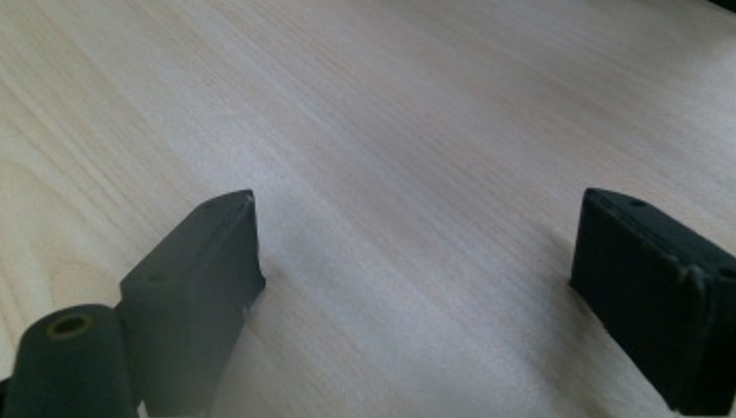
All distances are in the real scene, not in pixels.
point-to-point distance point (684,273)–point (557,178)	56 mm
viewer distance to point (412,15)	146 mm
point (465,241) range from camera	109 mm
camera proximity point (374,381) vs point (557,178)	point (374,381)
